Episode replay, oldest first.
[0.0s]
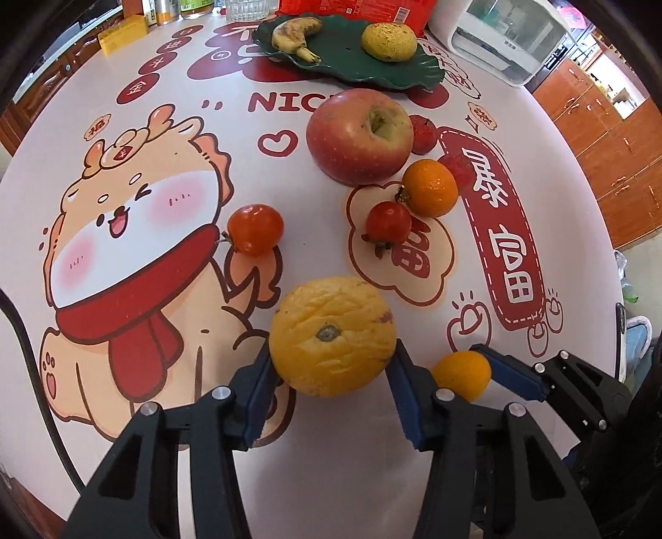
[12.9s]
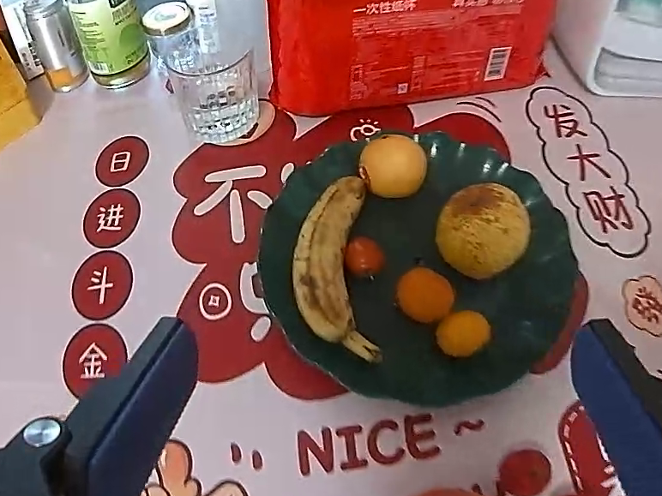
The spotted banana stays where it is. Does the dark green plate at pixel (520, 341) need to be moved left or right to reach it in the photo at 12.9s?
left
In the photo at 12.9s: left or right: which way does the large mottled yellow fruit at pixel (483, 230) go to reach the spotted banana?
left
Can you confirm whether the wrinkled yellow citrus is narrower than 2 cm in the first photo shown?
no
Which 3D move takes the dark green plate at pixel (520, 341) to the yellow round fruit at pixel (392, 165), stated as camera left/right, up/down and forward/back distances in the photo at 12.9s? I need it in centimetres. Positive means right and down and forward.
[-8.6, -12.2, 5.9]
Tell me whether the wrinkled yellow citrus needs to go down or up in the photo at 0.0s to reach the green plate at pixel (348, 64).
up
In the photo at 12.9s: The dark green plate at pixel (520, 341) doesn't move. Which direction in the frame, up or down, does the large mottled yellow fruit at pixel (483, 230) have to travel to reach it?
down
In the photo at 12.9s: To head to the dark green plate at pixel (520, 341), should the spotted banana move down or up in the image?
down
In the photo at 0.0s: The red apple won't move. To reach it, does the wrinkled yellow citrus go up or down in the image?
up
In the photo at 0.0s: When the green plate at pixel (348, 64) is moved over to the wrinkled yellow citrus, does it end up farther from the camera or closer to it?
closer
